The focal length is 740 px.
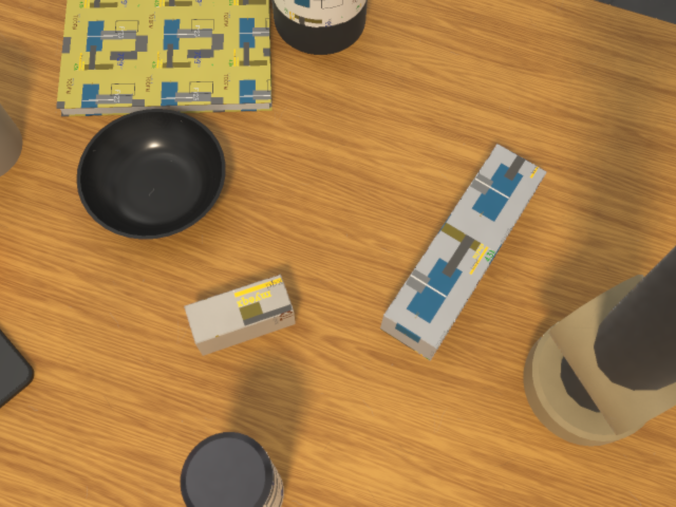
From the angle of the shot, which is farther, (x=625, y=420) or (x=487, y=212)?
(x=487, y=212)

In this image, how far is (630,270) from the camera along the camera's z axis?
0.623 meters

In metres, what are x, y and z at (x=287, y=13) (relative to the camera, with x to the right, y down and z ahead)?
(-0.044, -0.212, 0.658)

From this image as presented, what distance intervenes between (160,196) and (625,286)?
0.380m

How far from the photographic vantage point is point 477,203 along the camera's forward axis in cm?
60.0

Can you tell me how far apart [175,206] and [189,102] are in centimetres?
9.7

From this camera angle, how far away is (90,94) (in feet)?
2.169

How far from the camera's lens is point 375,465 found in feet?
1.841

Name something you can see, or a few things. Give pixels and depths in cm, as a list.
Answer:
- bowl (151, 173): 64.4 cm
- box (240, 315): 56.4 cm

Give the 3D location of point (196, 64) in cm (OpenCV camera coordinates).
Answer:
(-12.7, -17.0, 67.5)

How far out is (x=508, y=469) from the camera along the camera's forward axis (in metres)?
0.561

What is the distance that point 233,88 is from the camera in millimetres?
666

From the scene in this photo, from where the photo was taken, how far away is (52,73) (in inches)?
26.94

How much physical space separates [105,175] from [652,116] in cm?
49.3

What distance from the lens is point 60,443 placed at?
1.851ft

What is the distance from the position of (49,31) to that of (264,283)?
13.28 inches

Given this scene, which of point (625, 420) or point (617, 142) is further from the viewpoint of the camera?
point (617, 142)
